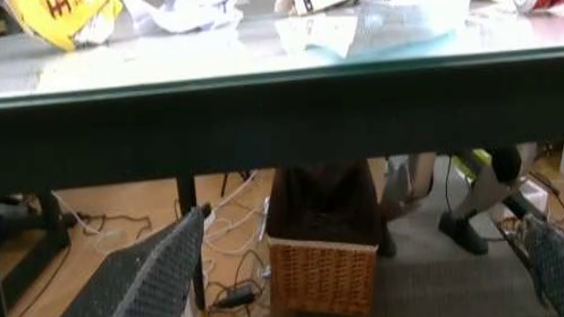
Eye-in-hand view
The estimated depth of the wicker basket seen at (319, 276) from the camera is 1.053 meters.
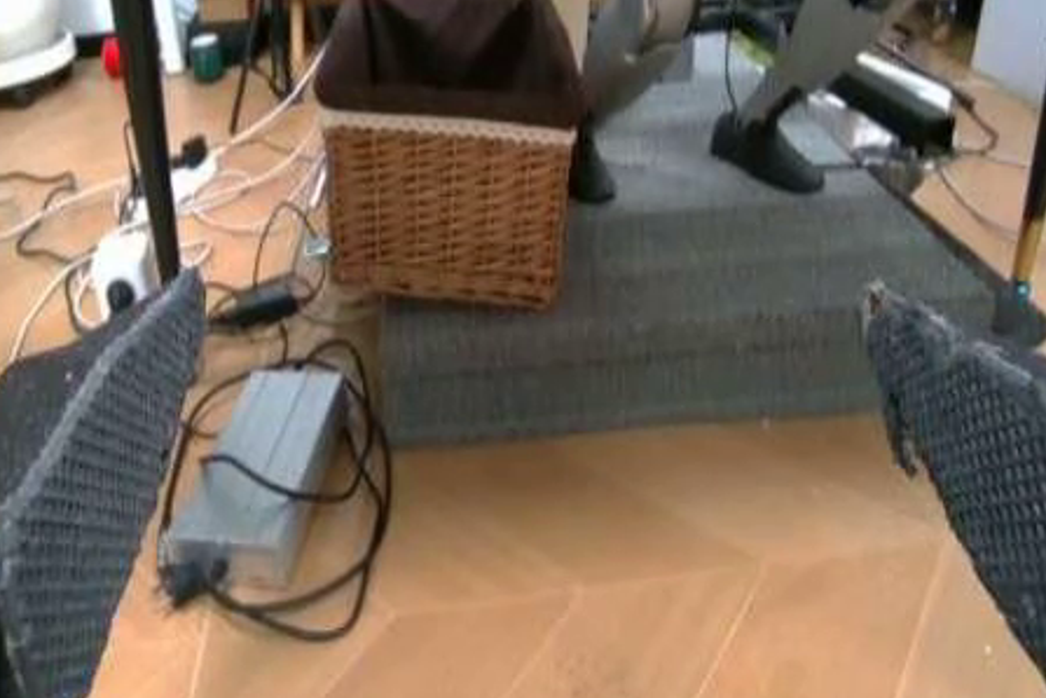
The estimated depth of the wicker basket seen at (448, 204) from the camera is 0.939 meters.
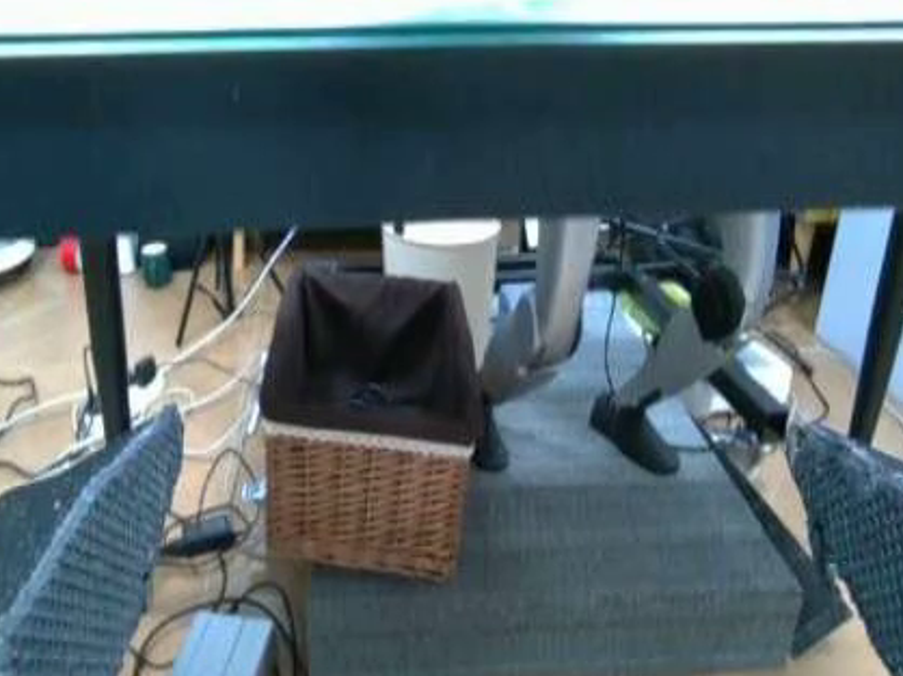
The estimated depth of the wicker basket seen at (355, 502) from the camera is 1.050 meters.
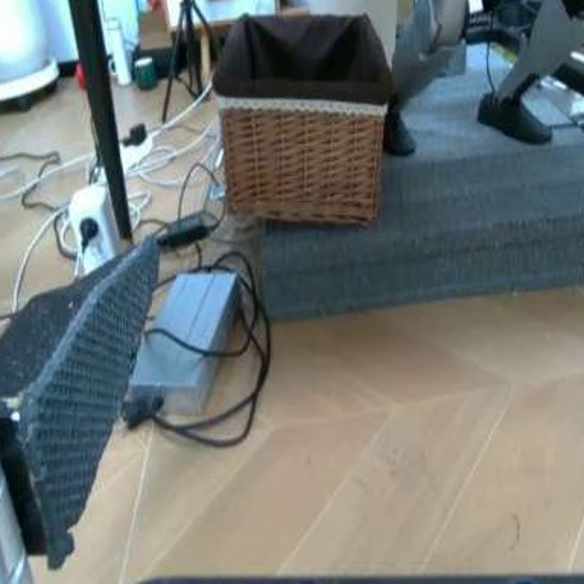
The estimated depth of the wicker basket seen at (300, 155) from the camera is 0.917 meters.
